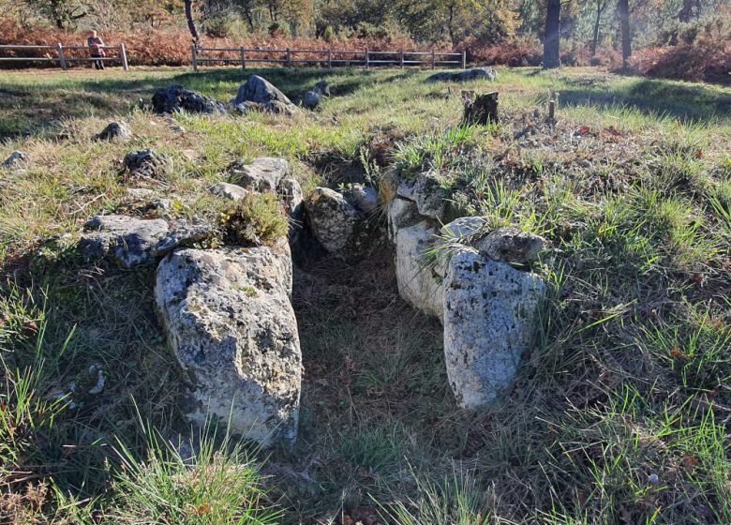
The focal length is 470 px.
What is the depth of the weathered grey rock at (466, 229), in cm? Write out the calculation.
Opposite edges: (441, 229), (486, 224)
Actual span ≈ 41.3 cm
Apparent span = sqrt((486 - 441)^2 + (229 - 224)^2) = 45 px
Distance = focal length * actual span / apparent span = 470 * 41.3 / 45 = 431.4 cm
